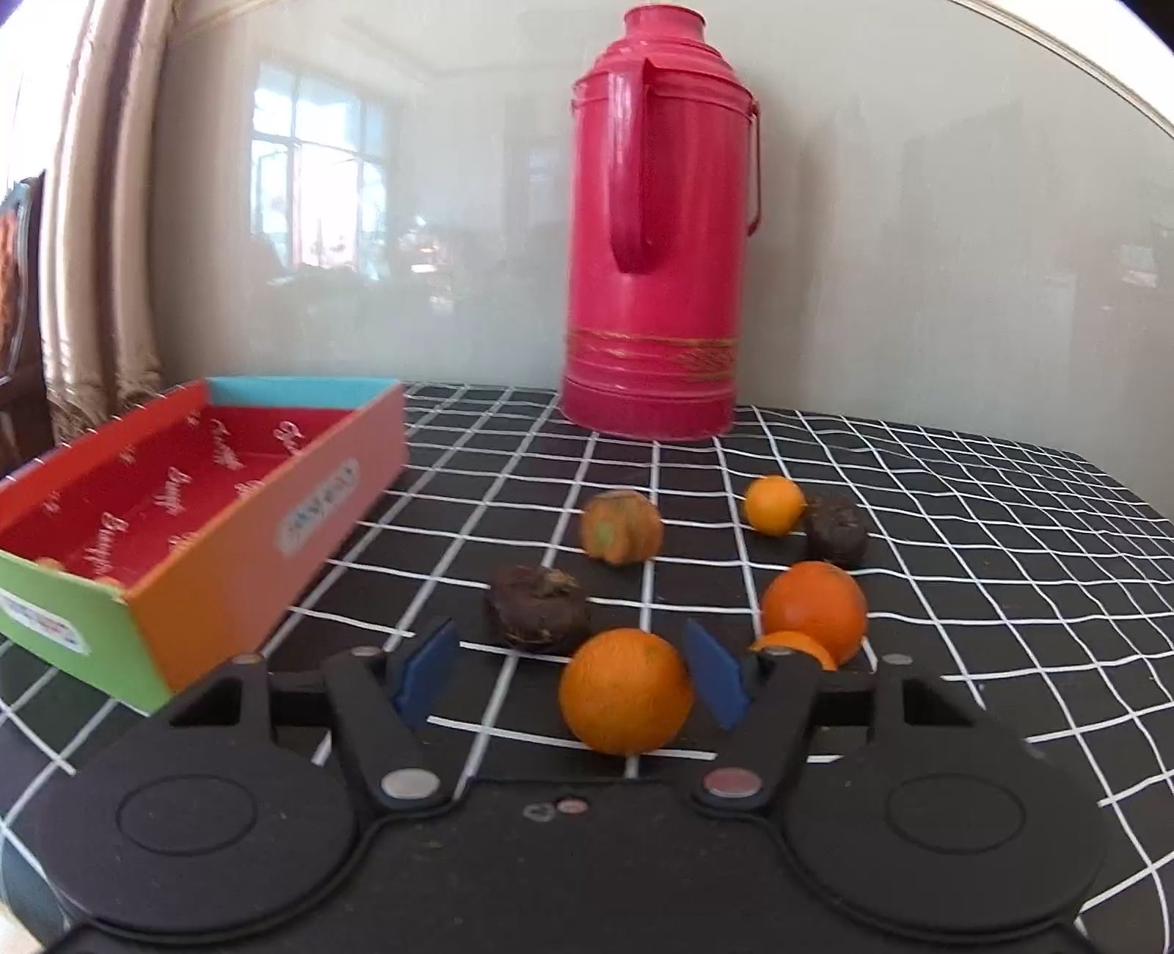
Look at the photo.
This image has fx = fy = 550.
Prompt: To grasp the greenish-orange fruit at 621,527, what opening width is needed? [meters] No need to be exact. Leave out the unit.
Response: 0.04

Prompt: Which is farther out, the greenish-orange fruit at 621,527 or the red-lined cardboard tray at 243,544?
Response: greenish-orange fruit

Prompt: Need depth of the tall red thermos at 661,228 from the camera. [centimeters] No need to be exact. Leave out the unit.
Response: 33

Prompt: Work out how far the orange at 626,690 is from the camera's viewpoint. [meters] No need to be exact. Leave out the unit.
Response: 0.14

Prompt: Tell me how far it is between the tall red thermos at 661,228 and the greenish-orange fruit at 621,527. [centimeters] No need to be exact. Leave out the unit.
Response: 22

